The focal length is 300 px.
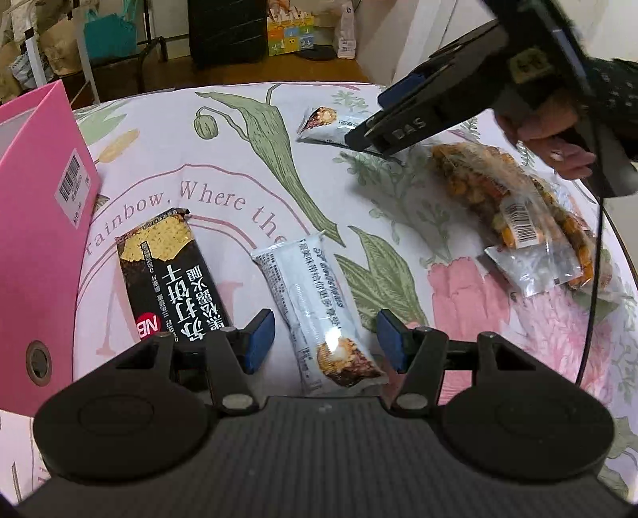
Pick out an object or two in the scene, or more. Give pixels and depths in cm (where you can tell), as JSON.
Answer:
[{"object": "black cracker pack", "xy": [172, 287], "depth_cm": 15.5}, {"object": "pink box", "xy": [36, 223]}, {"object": "white snack bar", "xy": [311, 295], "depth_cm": 15.4}]

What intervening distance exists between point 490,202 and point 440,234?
0.051 m

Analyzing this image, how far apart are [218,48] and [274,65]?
28.4 centimetres

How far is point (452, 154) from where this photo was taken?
0.238 m

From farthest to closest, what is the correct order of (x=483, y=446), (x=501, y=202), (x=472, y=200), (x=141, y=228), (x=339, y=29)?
(x=339, y=29), (x=472, y=200), (x=501, y=202), (x=141, y=228), (x=483, y=446)

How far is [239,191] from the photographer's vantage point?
0.214m

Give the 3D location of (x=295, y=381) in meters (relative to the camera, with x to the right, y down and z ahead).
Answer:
(-0.014, 0.073, 0.148)

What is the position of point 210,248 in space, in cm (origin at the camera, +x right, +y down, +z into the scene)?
(-7.3, 0.2, 18.4)

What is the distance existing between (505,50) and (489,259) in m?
0.164

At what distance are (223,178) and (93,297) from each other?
0.437 feet

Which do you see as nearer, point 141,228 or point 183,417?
point 183,417

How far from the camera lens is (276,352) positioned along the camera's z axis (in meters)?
0.156

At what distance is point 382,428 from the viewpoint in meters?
0.051

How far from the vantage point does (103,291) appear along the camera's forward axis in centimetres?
16.0

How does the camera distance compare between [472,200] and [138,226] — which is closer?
[138,226]

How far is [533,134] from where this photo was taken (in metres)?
0.119

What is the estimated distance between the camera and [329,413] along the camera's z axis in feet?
0.184

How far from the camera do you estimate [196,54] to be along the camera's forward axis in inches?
42.02
